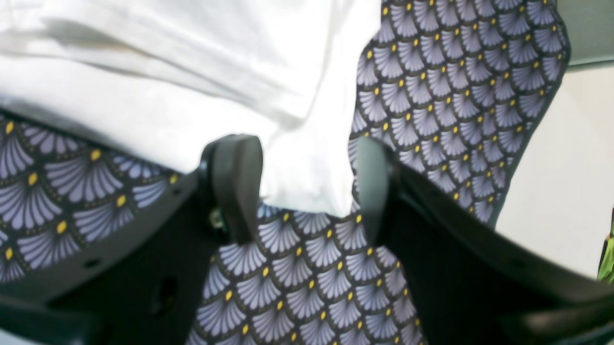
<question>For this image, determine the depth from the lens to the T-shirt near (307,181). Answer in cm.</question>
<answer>16.3 cm</answer>
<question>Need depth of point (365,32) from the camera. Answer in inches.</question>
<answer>7.7 in</answer>
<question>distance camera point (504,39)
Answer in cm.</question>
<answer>26.2 cm</answer>
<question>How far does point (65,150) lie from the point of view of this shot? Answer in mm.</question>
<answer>132 mm</answer>
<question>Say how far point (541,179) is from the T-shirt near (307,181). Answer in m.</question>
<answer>0.338 m</answer>
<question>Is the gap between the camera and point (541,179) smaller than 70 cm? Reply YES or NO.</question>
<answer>YES</answer>
